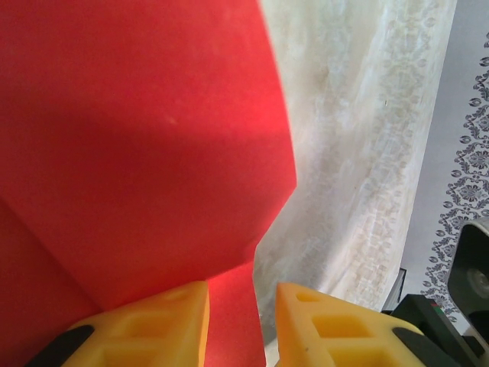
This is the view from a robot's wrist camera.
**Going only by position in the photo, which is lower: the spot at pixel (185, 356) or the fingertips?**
the spot at pixel (185, 356)

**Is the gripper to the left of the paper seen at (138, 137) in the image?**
no

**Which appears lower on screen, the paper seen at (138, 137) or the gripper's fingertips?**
the gripper's fingertips

